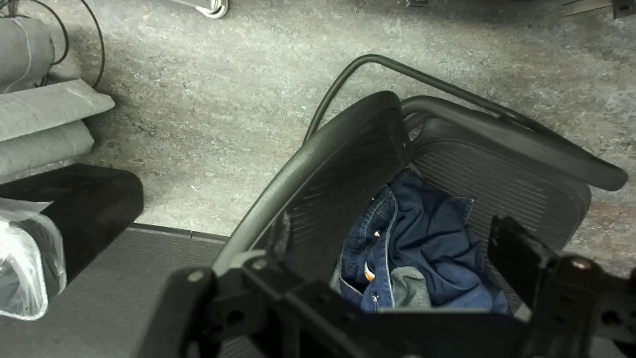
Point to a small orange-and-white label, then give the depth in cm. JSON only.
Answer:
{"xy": [369, 272], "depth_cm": 66.8}

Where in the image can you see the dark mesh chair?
[541,149]

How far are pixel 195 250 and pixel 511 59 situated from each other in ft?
4.20

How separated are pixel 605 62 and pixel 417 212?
87.3 centimetres

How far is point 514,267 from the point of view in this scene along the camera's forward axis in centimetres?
13.9

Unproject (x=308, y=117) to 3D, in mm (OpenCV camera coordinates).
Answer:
(-36, -210, 1219)

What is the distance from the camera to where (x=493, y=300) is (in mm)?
614

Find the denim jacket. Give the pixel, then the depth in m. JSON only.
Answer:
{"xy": [437, 238], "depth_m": 0.665}

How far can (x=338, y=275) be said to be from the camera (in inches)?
29.61

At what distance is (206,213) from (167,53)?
0.58 meters

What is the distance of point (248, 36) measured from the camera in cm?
115.5

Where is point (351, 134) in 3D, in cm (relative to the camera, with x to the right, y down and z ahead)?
(2.6, -3.6, 29.1)

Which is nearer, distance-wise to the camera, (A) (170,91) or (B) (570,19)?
(B) (570,19)

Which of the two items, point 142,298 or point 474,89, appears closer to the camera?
point 474,89

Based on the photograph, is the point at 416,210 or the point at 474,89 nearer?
the point at 416,210

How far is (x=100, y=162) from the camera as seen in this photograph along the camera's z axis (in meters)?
1.36

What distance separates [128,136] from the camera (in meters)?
1.31

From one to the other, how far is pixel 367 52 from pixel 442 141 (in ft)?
1.67

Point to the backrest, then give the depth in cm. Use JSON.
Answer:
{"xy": [338, 199], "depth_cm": 37.1}

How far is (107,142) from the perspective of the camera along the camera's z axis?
1329 mm

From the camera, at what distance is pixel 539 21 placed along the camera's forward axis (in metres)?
1.05
